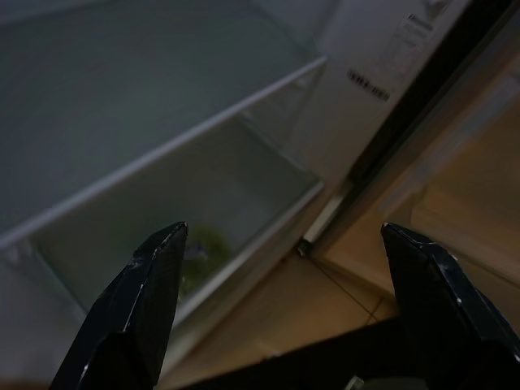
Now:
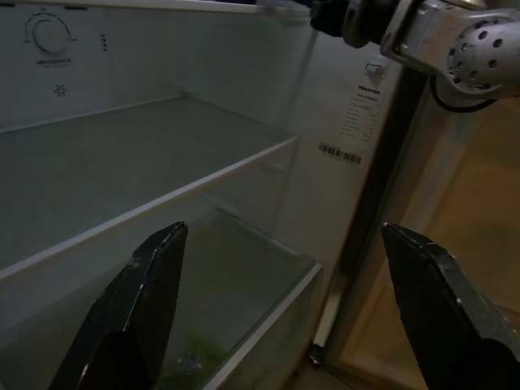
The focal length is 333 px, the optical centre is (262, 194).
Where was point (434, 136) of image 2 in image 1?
[473, 91]
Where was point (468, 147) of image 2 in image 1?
[505, 111]
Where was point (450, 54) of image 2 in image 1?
out of view
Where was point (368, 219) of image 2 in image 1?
[380, 153]
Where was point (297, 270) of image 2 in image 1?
[301, 184]
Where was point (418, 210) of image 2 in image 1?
[431, 158]
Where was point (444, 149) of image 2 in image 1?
[479, 107]
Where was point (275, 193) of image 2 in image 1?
[293, 109]
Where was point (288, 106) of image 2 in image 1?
[323, 19]
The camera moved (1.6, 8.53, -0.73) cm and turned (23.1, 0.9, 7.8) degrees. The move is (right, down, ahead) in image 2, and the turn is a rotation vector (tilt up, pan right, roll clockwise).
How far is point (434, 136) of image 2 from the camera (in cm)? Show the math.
In image 1: (473, 91)
Lens distortion: small
Without the rotation = (473, 91) rotated by (-23.1, -0.9, -7.8) degrees = (449, 203)
Parallax in y = 203 - 136 = 67 px
Pixels from centre = 203 - 194 = 9 px
Depth = (focal length * move down - pixels from centre * move ahead) / parallax = (333 * 8.53 - 9 * (-0.73)) / 67 = (2840.49 - (-6.57)) / 67 = 2847.06 / 67 = 42.5 cm
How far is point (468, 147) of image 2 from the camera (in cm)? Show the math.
In image 1: (505, 111)
Lens distortion: small
Without the rotation = (505, 111) rotated by (-23.1, -0.9, -7.8) degrees = (485, 217)
Parallax in y = 217 - 147 = 70 px
Pixels from centre = 217 - 194 = 23 px
Depth = (focal length * move down - pixels from centre * move ahead) / parallax = (333 * 8.53 - 23 * (-0.73)) / 70 = (2840.49 - (-16.79)) / 70 = 2857.28 / 70 = 40.8 cm
